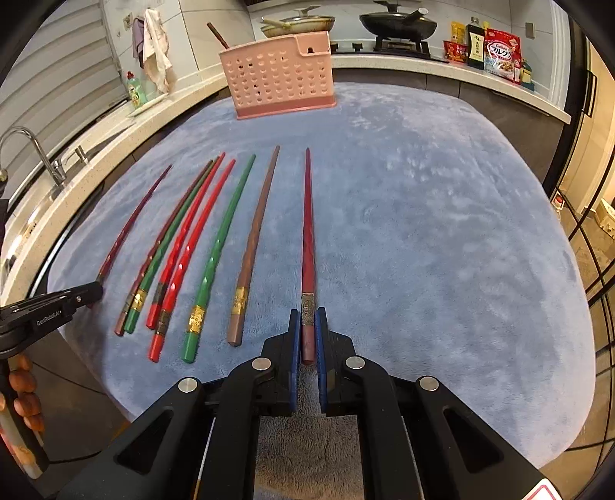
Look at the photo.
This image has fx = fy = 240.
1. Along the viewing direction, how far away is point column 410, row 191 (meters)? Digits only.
0.200
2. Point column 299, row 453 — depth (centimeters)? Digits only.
9.5
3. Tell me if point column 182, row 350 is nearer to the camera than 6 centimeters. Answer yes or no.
No
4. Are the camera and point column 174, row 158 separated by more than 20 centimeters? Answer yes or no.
Yes
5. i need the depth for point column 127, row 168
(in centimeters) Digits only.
40.0
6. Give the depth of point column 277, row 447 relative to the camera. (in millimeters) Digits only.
98
